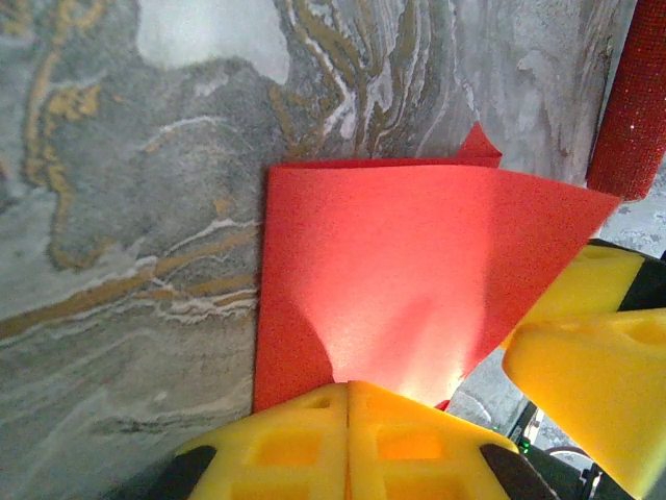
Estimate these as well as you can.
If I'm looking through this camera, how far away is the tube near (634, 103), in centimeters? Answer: 24.3 centimeters.
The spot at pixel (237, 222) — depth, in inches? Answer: 2.3 inches.
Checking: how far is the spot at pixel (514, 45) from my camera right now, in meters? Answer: 0.120 meters.
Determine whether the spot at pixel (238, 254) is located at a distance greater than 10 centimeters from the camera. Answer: No.
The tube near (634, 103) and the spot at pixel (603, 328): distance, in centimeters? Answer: 21.4 centimeters.
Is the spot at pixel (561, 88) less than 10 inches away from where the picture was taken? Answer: Yes.
